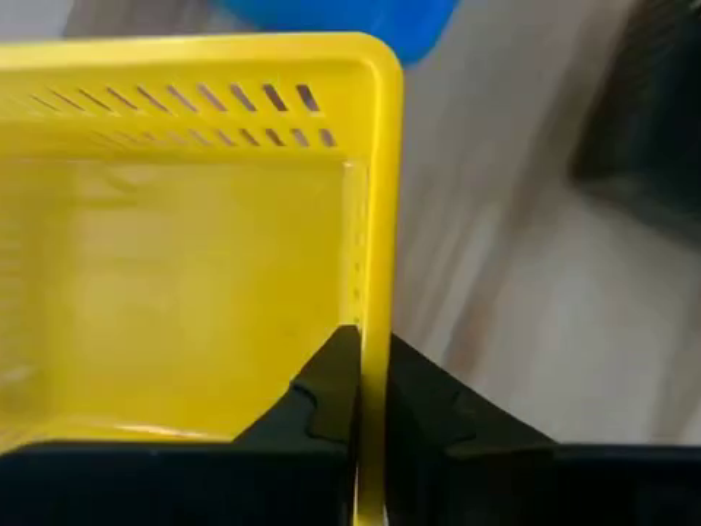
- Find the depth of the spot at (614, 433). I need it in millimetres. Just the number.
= 208
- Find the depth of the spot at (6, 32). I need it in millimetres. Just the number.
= 159
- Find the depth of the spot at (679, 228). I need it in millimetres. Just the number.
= 213
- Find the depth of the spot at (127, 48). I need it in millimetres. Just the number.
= 89
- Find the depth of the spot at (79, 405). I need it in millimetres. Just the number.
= 167
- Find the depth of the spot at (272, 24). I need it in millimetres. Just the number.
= 176
